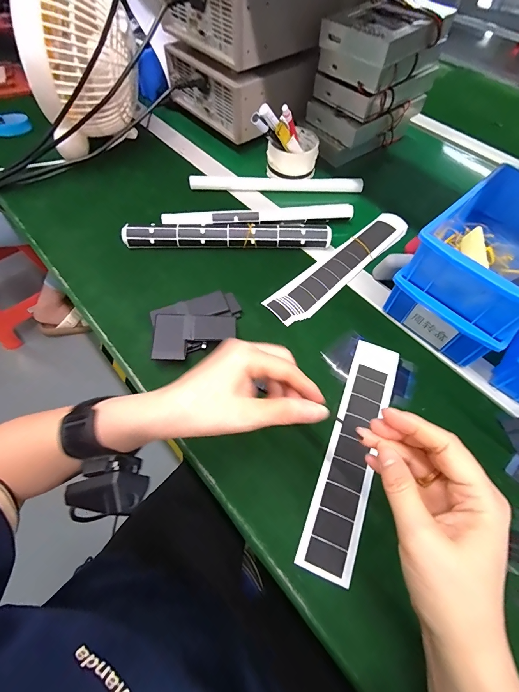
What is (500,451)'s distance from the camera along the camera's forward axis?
33.8cm

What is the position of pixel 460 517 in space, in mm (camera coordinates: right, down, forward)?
(116, 99, 181)

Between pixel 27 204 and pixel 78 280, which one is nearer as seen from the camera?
pixel 78 280

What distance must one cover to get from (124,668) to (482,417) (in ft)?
1.280

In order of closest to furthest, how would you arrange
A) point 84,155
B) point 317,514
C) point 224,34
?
point 317,514 → point 224,34 → point 84,155

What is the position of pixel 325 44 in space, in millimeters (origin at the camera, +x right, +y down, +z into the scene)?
(105, -475, 492)

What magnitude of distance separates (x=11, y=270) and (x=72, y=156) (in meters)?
1.124

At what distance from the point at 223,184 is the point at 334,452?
0.460 m

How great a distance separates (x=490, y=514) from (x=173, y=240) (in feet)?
1.483

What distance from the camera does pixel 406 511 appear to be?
0.605 ft

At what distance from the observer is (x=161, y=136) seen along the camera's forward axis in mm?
625

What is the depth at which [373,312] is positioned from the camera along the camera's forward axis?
42.3 centimetres

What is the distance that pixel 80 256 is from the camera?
450 mm

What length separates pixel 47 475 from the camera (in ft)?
0.885

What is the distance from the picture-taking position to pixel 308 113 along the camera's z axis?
595 mm

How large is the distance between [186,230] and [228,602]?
48.1 centimetres

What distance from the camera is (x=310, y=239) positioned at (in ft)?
1.508

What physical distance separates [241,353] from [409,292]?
0.239 m

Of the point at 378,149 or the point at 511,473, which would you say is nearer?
the point at 511,473

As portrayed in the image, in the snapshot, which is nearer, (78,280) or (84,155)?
(78,280)

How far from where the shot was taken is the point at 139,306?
16.53 inches

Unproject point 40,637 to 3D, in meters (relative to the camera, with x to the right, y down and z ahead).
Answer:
(-0.130, 0.173, 0.185)

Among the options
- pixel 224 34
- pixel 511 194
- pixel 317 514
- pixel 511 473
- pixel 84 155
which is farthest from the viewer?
pixel 84 155
